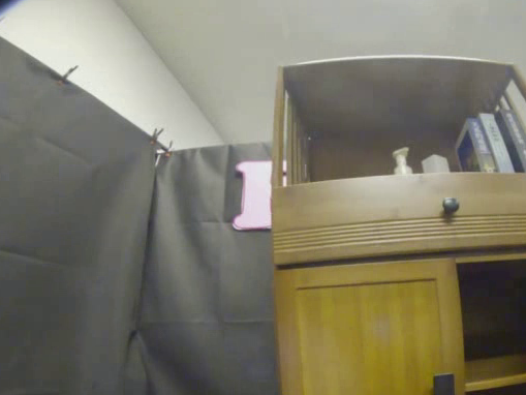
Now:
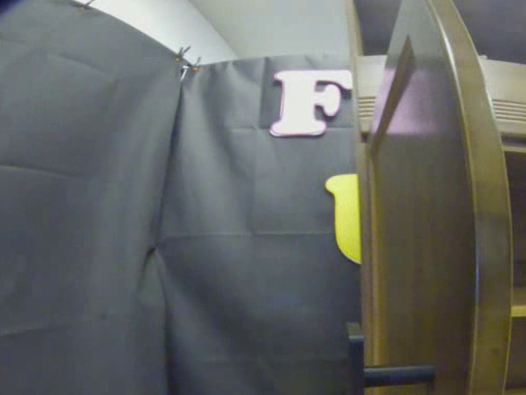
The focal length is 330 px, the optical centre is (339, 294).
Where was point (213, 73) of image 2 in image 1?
[183, 161]
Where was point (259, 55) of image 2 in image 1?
[228, 141]
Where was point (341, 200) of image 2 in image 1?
hidden
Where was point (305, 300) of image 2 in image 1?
[265, 378]
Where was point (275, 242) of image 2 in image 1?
[238, 327]
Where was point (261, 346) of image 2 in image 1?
out of view
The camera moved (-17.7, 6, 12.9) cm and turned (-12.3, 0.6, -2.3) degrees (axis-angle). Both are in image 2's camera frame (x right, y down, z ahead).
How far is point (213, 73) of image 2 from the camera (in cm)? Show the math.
In image 1: (183, 161)
Lens distortion: too large to triangulate
Estimated depth ≈ 101.8 cm
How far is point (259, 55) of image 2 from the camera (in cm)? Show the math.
In image 1: (228, 141)
Lens distortion: too large to triangulate
Estimated depth ≈ 107.4 cm
